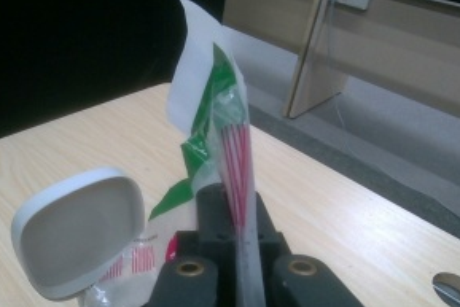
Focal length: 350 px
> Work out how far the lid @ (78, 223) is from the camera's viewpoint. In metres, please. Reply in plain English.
In this image, the depth of the lid @ (78, 223) is roughly 0.189 m.
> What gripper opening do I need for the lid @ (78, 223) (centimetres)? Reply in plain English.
The breadth of the lid @ (78, 223) is about 7.4 cm.
